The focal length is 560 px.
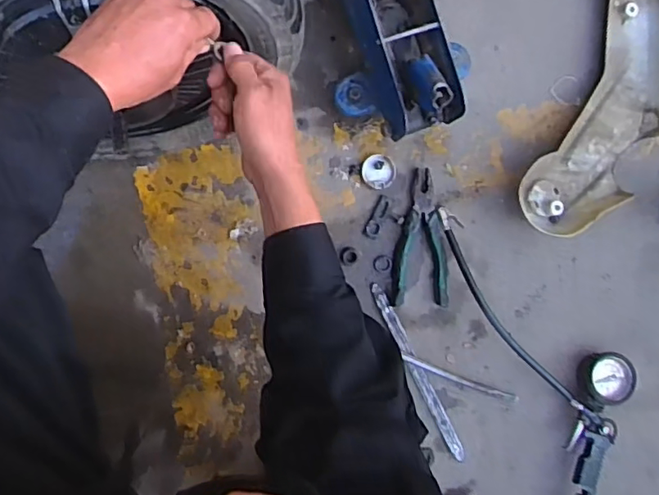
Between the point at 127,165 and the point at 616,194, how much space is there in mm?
697

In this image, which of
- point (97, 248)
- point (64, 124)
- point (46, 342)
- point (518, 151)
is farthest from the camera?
point (518, 151)

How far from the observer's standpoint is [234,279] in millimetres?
777

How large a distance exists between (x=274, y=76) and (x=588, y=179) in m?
0.551

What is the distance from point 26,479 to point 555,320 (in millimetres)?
718

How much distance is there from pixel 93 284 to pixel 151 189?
0.513 ft

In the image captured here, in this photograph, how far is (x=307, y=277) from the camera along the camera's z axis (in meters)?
0.494

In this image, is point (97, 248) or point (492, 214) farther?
point (492, 214)

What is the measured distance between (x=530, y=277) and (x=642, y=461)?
0.338m

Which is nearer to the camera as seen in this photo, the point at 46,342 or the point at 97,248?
the point at 46,342

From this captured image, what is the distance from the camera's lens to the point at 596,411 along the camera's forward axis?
0.833 meters

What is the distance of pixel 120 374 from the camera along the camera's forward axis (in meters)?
0.769

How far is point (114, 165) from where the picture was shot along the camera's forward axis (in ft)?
2.415

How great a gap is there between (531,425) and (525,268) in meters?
0.229

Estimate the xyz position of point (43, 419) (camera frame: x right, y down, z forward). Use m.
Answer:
(-0.235, 0.141, 0.449)

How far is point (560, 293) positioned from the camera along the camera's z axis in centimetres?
85.6

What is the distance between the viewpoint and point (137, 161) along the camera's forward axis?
0.735 m

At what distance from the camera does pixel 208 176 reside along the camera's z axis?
76.4 cm

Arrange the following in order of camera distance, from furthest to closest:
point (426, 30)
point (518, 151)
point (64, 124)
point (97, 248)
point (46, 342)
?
point (518, 151)
point (97, 248)
point (426, 30)
point (46, 342)
point (64, 124)

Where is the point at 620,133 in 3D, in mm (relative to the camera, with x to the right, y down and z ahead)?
(425, -168, 854)

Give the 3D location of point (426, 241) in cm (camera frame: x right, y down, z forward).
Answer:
(13.6, -0.9, 80.8)

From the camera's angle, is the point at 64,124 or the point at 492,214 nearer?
the point at 64,124

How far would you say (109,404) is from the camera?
2.540 ft
